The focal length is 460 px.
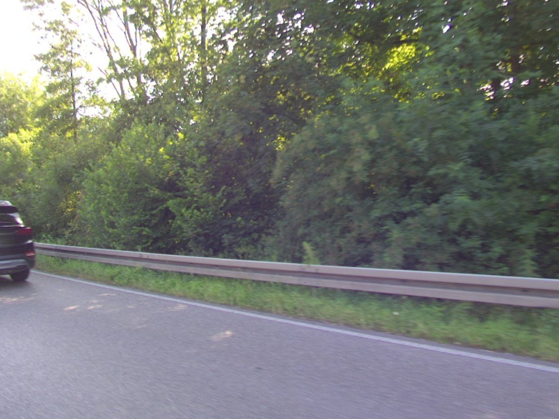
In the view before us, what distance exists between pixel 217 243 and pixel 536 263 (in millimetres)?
6411

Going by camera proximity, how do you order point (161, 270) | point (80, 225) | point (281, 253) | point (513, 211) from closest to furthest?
point (513, 211) < point (161, 270) < point (281, 253) < point (80, 225)

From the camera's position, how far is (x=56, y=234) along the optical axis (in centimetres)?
784

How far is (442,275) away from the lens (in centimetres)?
684

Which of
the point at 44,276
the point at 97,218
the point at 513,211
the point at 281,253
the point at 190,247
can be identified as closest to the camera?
the point at 513,211

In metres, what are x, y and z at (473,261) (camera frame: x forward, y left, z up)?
(7.55, -3.00, -0.78)

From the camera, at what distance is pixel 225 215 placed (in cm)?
1133

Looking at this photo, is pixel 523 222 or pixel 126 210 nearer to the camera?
pixel 523 222

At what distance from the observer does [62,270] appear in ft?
25.6

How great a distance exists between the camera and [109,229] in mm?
12028

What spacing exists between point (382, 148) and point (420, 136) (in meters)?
0.65

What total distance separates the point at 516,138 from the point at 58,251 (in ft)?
25.5

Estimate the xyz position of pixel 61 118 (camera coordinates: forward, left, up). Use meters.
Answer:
(25.10, 12.27, 4.98)

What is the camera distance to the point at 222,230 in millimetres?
10675

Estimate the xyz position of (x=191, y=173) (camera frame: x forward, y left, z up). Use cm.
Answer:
(1122, 218, 86)

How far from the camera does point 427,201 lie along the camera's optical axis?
7.69m

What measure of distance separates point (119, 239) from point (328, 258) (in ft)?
19.4

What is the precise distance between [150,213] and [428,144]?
23.8 ft

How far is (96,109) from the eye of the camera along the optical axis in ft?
92.4

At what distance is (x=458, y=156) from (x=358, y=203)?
165 centimetres

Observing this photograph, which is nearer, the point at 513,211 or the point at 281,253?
the point at 513,211

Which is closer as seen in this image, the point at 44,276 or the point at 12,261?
the point at 12,261

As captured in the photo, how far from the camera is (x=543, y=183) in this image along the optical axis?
7.31m
